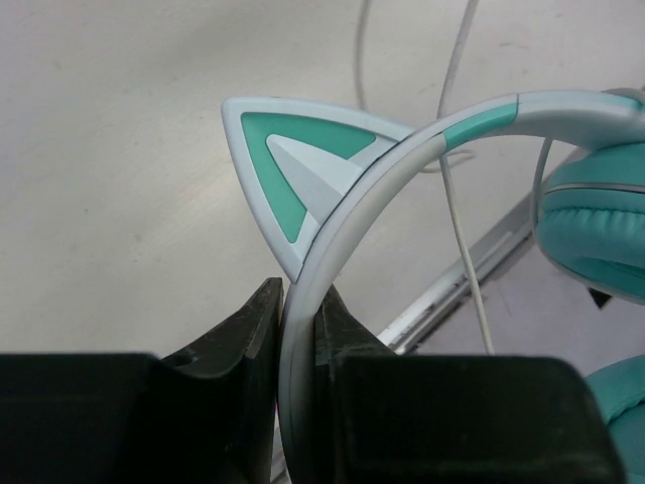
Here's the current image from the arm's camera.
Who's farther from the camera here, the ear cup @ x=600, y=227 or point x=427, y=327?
point x=427, y=327

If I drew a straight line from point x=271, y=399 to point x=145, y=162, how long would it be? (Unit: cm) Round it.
~28 cm

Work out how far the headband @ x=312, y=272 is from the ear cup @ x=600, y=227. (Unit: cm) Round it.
~9 cm

